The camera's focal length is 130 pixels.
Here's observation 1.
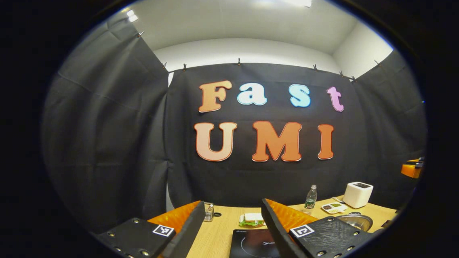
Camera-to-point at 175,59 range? 164.5 cm
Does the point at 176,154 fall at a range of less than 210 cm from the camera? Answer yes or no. yes
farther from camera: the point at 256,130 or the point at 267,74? the point at 267,74
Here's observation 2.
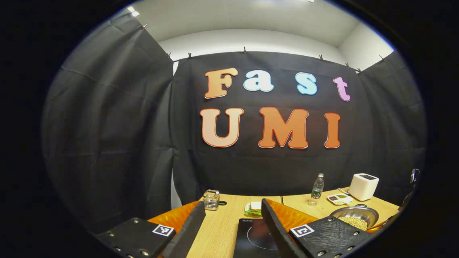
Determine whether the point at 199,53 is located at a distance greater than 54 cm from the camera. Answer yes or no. yes
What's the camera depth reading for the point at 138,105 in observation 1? 78.5 cm
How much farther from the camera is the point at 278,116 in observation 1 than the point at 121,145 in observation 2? 39.9 cm
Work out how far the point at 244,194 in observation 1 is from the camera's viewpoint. 84.5 cm
